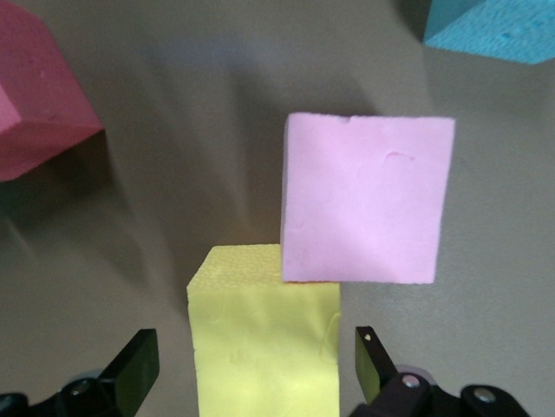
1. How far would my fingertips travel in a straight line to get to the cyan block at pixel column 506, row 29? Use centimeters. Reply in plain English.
From the fingertips, the distance to the cyan block at pixel column 506, row 29 comes to 17.2 centimeters.
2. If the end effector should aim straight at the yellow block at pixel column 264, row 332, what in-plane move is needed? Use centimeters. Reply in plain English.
Aligning the claw with the yellow block at pixel column 264, row 332 in the end effector's frame takes 0.5 centimeters right and 1.5 centimeters up.
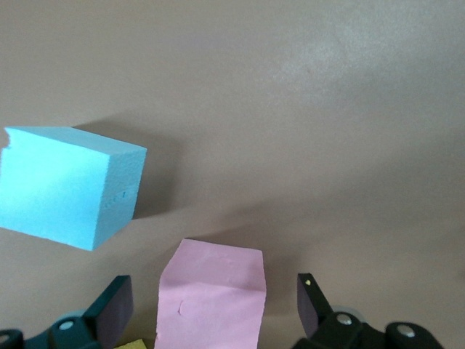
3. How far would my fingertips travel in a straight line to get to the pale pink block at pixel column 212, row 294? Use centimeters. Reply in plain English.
From the fingertips, the distance to the pale pink block at pixel column 212, row 294 comes to 1.0 centimeters.
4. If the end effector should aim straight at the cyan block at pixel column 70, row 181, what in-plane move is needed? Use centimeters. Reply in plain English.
Aligning the claw with the cyan block at pixel column 70, row 181 in the end effector's frame takes 8.0 centimeters left and 5.7 centimeters up.
